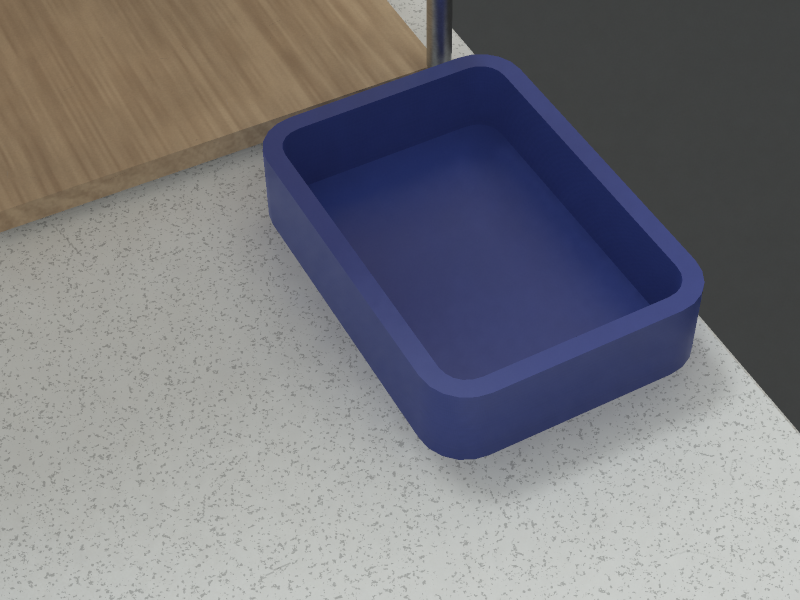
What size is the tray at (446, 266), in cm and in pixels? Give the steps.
True size ≈ 10.7 cm
Edge pixels: (349, 334), (603, 160)
Size in pixels = √((603 - 349)² + (334 - 160)²) = 308 px
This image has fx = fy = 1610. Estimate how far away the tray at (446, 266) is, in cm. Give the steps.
Distance from the camera = focal length · true size / size in pixels = 1610 · 10.7 / 308 = 55.9 cm
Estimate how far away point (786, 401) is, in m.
1.356
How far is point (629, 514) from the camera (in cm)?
49.5
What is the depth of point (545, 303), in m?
0.550
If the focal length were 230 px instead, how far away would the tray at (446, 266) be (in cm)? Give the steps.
Distance from the camera = focal length · true size / size in pixels = 230 · 10.7 / 308 = 8.0 cm
